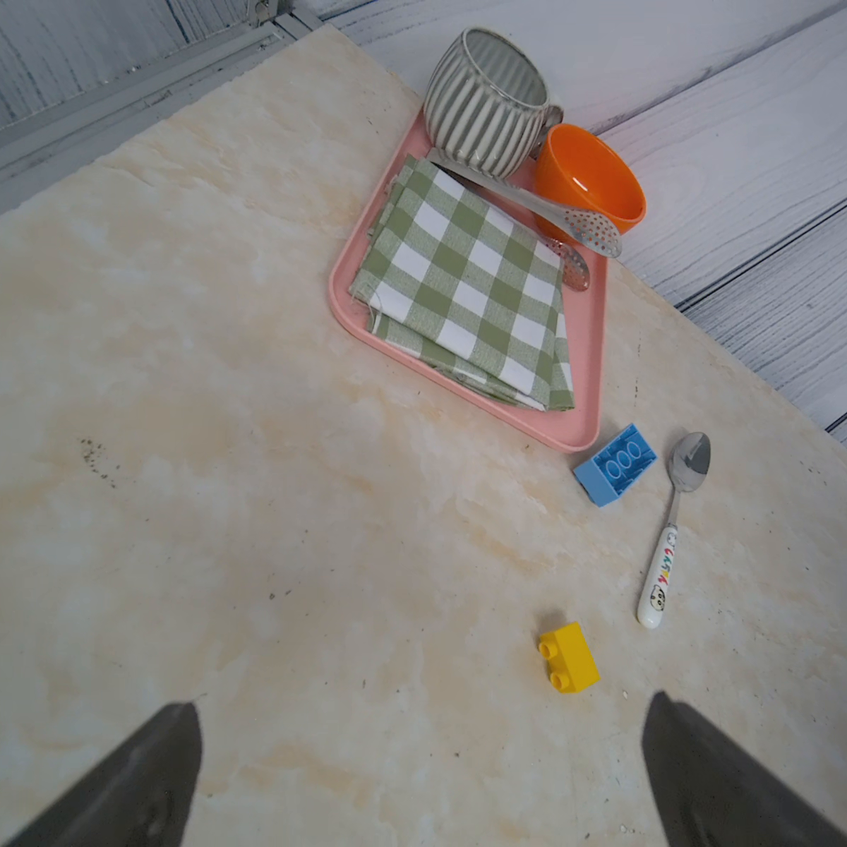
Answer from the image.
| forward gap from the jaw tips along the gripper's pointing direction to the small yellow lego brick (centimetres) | 13.1 |
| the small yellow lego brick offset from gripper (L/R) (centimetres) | right: 8.5 |
